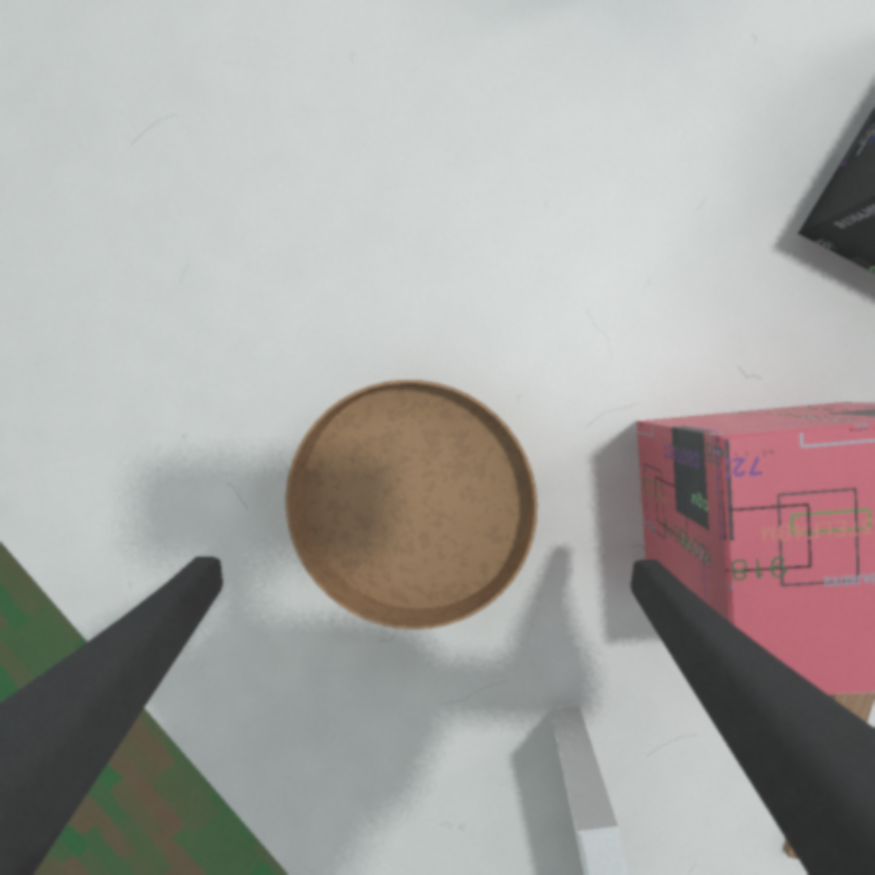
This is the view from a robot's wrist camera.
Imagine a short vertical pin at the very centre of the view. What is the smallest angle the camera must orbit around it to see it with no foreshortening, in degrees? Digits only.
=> 83
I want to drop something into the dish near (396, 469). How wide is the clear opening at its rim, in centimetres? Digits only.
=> 8
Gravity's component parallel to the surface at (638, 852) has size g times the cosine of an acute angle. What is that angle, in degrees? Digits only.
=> 90
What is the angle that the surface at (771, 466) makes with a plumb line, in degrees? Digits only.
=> 90
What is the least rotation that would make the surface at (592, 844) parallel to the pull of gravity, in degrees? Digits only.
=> 89
